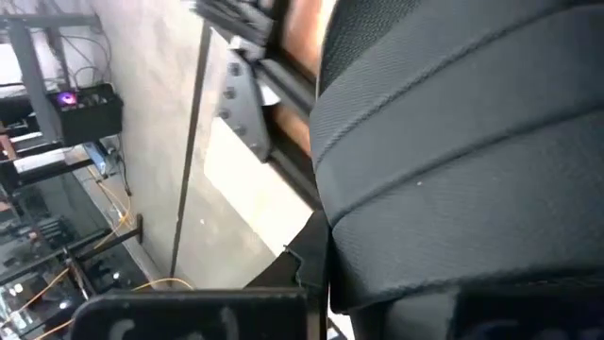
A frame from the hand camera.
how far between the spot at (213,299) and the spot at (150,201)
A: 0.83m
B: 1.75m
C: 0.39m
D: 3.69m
D
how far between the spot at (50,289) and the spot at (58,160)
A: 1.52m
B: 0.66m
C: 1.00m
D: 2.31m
A
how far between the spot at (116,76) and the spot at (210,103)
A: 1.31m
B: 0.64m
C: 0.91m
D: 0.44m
A
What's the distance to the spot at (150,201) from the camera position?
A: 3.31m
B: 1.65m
A
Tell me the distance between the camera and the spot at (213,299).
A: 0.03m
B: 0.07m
A
